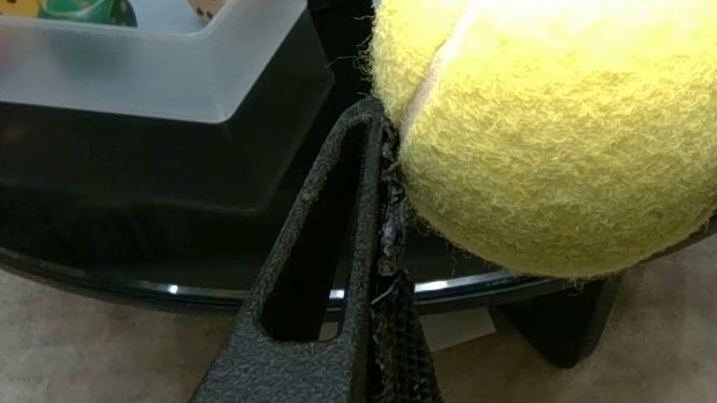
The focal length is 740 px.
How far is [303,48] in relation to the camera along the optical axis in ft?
1.857

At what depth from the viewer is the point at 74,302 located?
0.976 meters

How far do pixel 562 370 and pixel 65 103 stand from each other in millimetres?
541

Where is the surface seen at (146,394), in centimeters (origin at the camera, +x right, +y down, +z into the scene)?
(-21.8, 20.1, 87.0)

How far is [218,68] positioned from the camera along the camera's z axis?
1.582 ft

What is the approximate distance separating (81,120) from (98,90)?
3.0 cm

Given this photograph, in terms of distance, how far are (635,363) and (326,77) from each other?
18.84 inches

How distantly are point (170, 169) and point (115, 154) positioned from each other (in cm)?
4.2

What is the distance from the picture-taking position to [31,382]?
0.907 m

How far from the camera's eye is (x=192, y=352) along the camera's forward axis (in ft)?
2.944

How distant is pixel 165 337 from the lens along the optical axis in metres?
0.917

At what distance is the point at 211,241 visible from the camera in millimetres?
443

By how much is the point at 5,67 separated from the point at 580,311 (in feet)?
1.690

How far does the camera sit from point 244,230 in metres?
0.445

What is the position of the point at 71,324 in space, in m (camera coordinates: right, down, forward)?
(-0.322, 0.137, 0.953)

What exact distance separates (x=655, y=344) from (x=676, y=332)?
1.13 inches

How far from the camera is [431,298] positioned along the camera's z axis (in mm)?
390

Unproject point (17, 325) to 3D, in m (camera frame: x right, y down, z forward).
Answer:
(-0.384, 0.138, 0.964)
